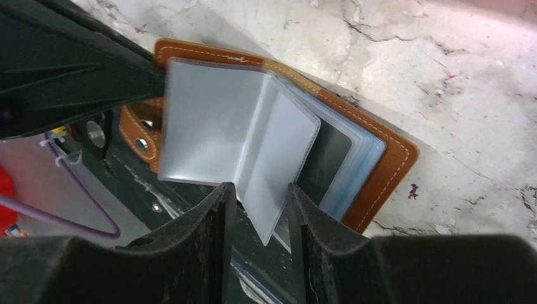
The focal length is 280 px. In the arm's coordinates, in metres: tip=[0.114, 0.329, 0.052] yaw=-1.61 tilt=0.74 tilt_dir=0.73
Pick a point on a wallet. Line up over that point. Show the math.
Wallet: at (394, 152)
Spot straight below the gripper: (275, 177)
Error right in the image ≈ 0.059 m
Error up in the image ≈ 0.023 m
Image right, in the arm's axes = (cos(yaw), sin(yaw)) = (cos(-1.61), sin(-1.61)) = (-0.039, -0.999)
Image up, in the arm's axes = (-sin(yaw), cos(yaw)) = (0.999, -0.039)
Move = error right × image right + error up × image up = 0.059 × (-0.039, -0.999) + 0.023 × (0.999, -0.039) = (0.021, -0.060) m
New position = tip + move = (0.114, 0.329) + (0.021, -0.060) = (0.135, 0.269) m
Length of the move = √(0.021² + (-0.060)²) = 0.064 m
Lined up to begin with (within 0.02 m)? 0.064 ≥ 0.02, so no
